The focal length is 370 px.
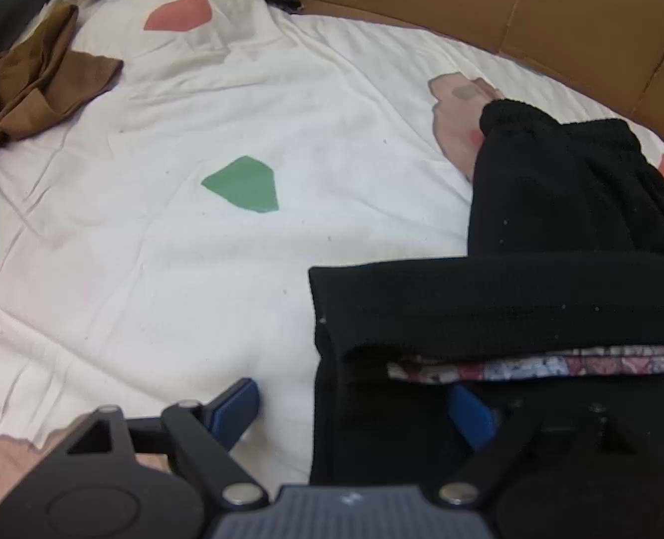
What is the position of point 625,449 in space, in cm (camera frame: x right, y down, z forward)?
(7.1, 4.2, 6.1)

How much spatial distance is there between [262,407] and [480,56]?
1.431 ft

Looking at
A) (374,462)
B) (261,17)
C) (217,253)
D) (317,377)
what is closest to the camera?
(374,462)

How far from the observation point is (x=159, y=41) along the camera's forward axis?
282 mm

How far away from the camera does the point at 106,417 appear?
0.274 ft

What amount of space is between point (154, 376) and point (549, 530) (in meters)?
0.167

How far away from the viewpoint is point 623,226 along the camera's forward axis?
0.179 metres

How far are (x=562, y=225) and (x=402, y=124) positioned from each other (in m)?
0.143

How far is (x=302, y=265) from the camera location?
194mm

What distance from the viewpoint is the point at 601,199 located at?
0.613 ft

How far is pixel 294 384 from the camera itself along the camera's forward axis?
0.524ft

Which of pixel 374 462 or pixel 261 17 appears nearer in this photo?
pixel 374 462

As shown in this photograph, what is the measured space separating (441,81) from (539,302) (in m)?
0.275

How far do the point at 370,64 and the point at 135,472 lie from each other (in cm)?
35.8

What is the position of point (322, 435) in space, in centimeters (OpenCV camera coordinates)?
(-0.5, 6.8, 14.2)

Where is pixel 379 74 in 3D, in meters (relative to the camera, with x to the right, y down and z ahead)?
(0.041, -0.180, 0.306)

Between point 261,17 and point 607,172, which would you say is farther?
point 261,17

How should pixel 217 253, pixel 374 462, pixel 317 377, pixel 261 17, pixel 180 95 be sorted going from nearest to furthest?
pixel 374 462, pixel 317 377, pixel 217 253, pixel 180 95, pixel 261 17

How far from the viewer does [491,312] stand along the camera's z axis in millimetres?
121

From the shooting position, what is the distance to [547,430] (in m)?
0.074

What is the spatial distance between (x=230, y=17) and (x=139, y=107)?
156 mm

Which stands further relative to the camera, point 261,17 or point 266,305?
point 261,17

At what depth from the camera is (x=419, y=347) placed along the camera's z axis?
4.76 inches
